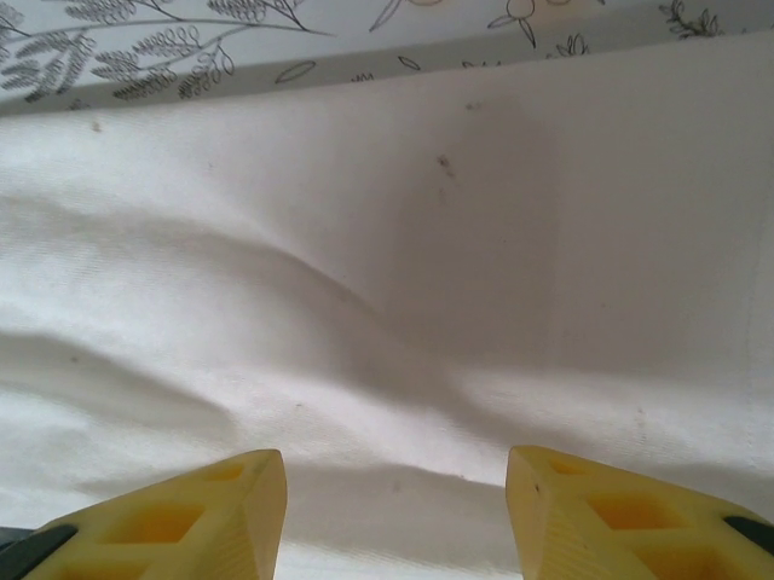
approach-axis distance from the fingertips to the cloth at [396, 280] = 0.042 m
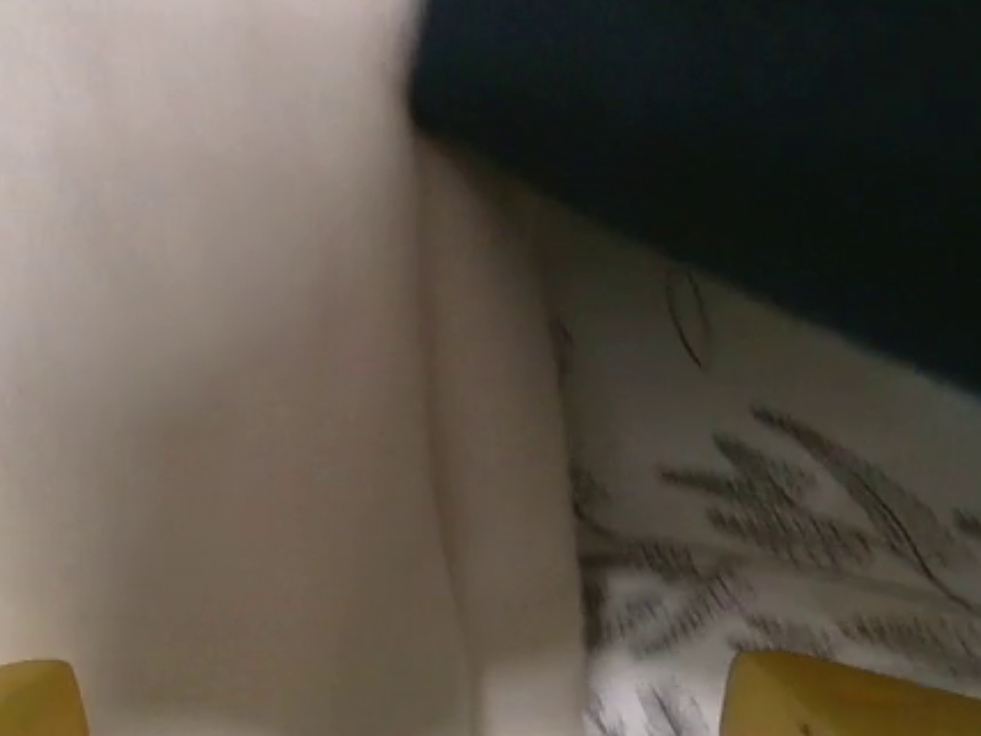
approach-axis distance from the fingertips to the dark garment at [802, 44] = 0.032 m
